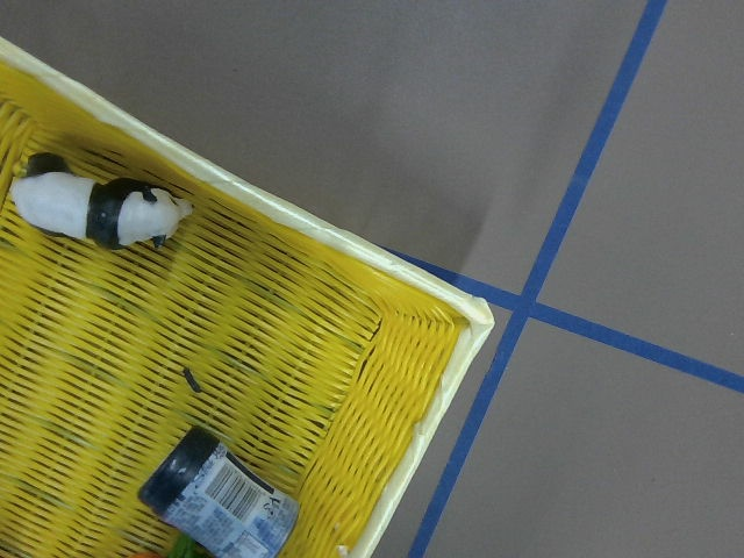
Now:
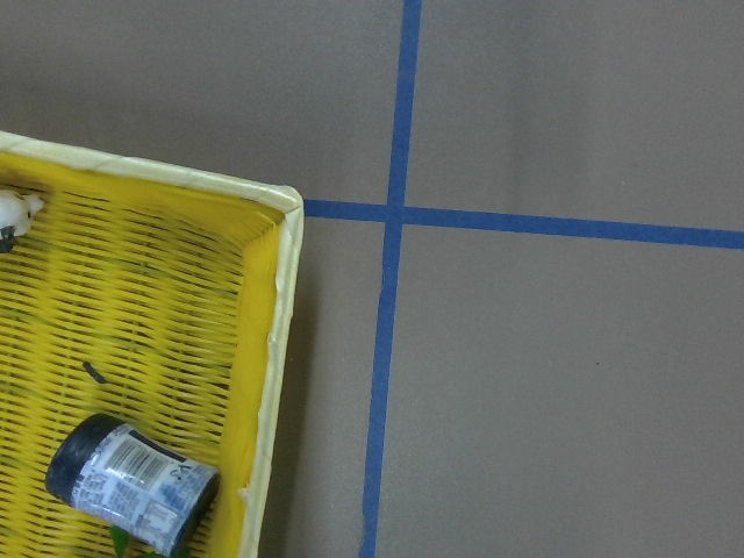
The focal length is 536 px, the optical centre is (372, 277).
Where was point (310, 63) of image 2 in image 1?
[493, 139]
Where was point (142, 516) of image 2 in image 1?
[233, 544]
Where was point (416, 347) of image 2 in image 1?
[503, 428]
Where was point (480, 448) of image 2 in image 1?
[528, 525]
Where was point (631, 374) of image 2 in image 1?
[675, 495]
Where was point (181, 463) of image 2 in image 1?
[271, 495]
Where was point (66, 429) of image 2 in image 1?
[148, 425]
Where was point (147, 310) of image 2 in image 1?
[262, 336]
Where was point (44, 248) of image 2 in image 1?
[173, 247]
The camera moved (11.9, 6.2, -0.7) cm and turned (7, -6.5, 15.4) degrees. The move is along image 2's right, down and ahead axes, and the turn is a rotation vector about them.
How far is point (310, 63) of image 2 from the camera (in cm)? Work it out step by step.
In image 1: (493, 139)
Lens distortion: small
Without the rotation = (493, 139) rotated by (-7, 6.5, -15.4) degrees = (521, 168)
Shift in x = 521 - 310 = 211 px
Pixels from centre = 521 - 372 = 149 px
Depth = (focal length * move right - pixels from centre * move ahead) / shift = (536 * 11.9 - 149 * (-0.7)) / 211 = (6378.4 - (-104.3)) / 211 = 6482.7 / 211 = 30.7 cm
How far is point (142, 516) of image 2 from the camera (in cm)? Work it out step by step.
In image 1: (233, 544)
Lens distortion: small
Without the rotation = (233, 544) rotated by (-7, 6.5, -15.4) degrees = (376, 647)
Shift in x = 376 - 142 = 234 px
Pixels from centre = 376 - 372 = 4 px
Depth = (focal length * move right - pixels from centre * move ahead) / shift = (536 * 11.9 - 4 * (-0.7)) / 234 = (6378.4 - (-2.8)) / 234 = 6381.2 / 234 = 27.3 cm
